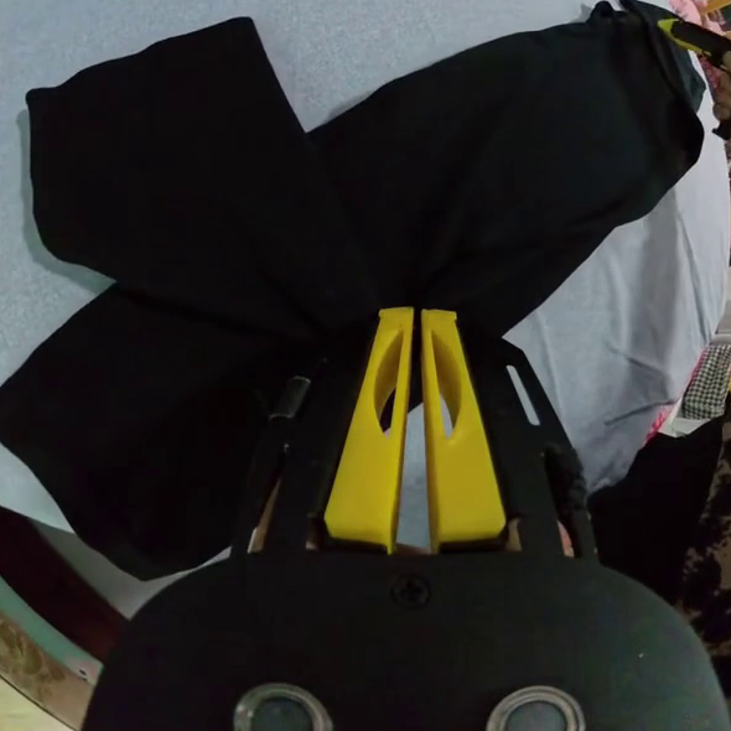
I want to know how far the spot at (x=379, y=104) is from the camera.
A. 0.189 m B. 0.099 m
A
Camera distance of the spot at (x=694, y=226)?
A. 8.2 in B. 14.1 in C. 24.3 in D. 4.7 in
B
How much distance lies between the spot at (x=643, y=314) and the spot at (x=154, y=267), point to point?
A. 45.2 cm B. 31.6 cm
A
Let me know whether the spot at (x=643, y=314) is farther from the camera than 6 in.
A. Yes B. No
A
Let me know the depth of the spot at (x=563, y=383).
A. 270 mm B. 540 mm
A
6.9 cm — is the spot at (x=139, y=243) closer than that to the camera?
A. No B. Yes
A
